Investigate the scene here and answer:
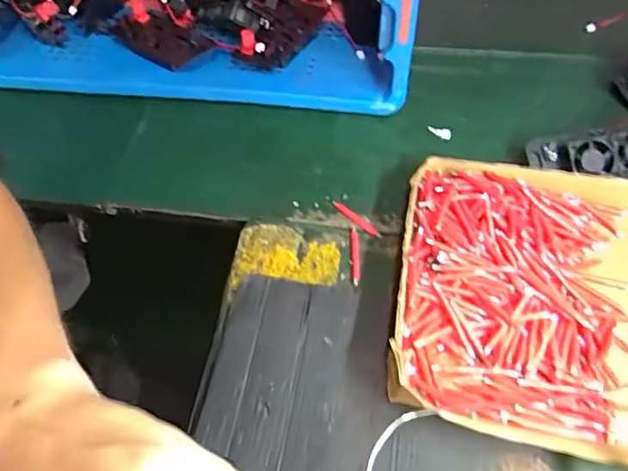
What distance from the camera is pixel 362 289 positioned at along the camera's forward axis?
437 millimetres

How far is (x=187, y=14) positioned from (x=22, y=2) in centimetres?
19.2

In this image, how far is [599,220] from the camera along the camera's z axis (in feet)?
1.508

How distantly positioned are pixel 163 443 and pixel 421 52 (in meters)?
0.539

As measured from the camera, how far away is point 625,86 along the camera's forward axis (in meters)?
0.542

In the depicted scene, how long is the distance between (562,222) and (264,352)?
279mm

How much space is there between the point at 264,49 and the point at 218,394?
14.39 inches

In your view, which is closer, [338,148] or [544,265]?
[544,265]

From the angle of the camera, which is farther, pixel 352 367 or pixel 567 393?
pixel 352 367

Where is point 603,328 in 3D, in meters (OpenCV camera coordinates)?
(0.220, 0.071, 0.390)

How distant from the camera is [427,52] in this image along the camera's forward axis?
0.625m

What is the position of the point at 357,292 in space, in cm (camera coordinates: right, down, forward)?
(3.7, 4.9, 43.6)

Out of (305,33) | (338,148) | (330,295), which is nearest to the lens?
(330,295)

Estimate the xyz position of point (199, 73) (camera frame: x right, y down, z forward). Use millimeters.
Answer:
(-132, -186, 589)

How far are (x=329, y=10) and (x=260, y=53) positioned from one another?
5.47 inches

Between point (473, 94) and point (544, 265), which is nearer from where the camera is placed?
point (544, 265)

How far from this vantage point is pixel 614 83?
21.98 inches

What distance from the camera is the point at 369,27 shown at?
2.127 feet

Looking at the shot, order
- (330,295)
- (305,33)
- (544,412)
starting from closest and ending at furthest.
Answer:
1. (544,412)
2. (330,295)
3. (305,33)

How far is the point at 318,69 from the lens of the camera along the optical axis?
23.08 inches

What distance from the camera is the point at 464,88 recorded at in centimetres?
57.5

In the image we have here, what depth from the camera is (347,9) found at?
2.154ft

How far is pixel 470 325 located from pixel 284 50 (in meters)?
0.374
